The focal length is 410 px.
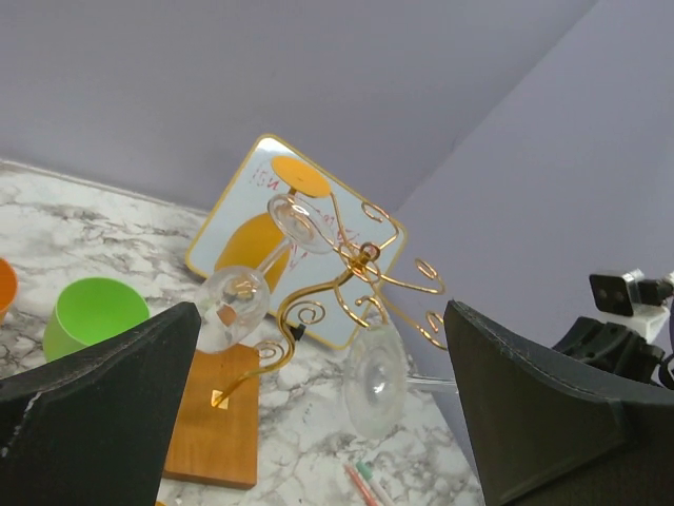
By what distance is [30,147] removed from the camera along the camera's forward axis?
0.642 metres

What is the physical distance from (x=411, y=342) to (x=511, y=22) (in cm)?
73.5

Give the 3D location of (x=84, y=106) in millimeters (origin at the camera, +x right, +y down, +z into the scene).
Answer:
(-393, -232, 627)

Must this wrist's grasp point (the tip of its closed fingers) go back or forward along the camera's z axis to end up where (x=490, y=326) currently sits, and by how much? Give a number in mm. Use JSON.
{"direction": "back", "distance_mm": 34}

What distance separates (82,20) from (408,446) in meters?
0.857

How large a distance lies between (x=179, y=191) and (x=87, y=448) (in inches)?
31.51

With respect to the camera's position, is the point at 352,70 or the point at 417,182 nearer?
the point at 352,70

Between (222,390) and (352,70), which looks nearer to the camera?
(222,390)

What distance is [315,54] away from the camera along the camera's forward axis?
70.5 cm

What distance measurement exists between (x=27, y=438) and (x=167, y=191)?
0.809m

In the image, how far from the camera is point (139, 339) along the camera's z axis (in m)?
0.107

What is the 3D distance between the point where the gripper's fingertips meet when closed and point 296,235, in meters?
0.207

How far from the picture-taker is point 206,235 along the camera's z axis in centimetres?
70.7

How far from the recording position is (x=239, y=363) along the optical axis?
63.5 centimetres

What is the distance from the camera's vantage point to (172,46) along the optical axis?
0.609 m

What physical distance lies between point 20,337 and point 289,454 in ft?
1.247

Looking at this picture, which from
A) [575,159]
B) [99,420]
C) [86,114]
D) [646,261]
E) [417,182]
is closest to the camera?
[99,420]

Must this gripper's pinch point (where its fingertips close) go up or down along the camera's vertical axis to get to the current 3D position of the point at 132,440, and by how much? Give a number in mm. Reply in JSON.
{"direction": "down", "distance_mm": 26}

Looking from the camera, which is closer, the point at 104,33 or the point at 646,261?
the point at 104,33

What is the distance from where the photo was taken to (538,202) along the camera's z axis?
0.885 metres

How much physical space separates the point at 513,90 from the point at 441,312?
553 mm

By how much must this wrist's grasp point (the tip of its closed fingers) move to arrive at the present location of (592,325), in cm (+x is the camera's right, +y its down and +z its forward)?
(24.0, 4.3, 22.9)

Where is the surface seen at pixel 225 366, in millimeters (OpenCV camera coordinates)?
(-171, 161, 615)

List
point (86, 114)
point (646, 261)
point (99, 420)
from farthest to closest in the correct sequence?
point (646, 261)
point (86, 114)
point (99, 420)

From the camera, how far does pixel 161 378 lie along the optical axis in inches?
4.64

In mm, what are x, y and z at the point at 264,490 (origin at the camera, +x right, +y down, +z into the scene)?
(-101, 309, 545)

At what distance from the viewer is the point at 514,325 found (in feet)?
2.907
